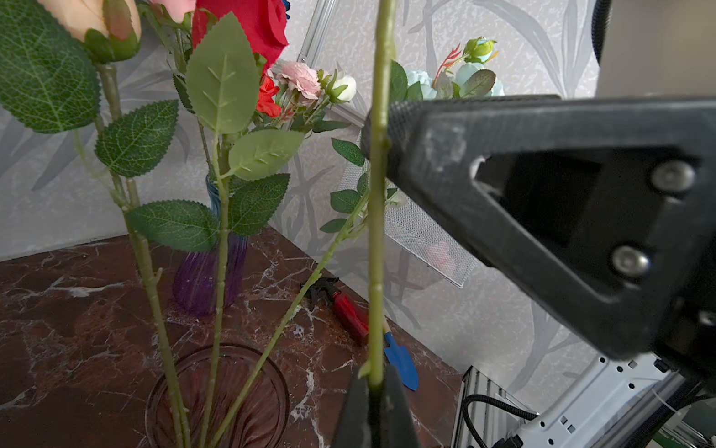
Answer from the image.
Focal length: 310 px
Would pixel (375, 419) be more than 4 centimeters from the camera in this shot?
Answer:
yes
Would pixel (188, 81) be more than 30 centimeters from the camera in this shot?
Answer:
no
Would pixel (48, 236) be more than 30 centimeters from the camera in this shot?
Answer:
yes
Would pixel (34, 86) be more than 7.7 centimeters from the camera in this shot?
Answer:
yes
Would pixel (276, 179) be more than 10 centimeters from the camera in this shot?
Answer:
yes
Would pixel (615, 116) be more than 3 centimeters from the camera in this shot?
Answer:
yes
